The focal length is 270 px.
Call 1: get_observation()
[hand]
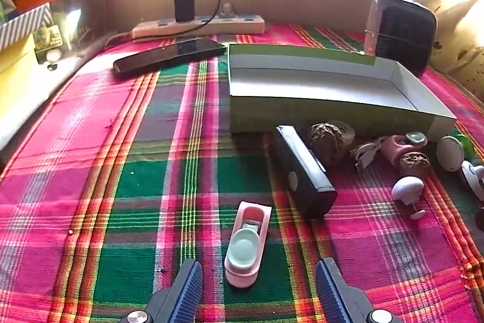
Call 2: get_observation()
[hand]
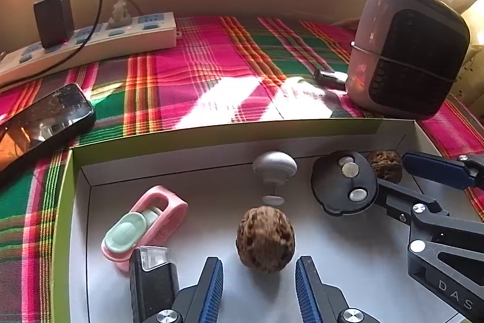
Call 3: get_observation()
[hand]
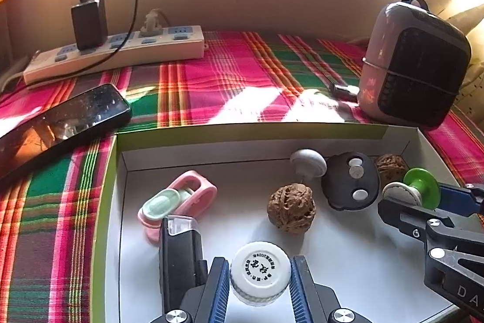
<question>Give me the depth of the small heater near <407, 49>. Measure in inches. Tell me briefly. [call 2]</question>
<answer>Roughly 7.1 inches from the viewpoint.</answer>
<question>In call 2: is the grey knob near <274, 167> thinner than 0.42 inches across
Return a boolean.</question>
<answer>False</answer>
